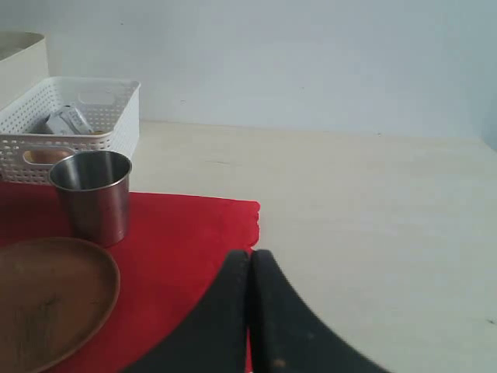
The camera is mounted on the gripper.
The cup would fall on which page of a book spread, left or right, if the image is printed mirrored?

right

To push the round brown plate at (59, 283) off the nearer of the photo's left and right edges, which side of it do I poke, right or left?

right

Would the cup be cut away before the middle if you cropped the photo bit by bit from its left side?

yes

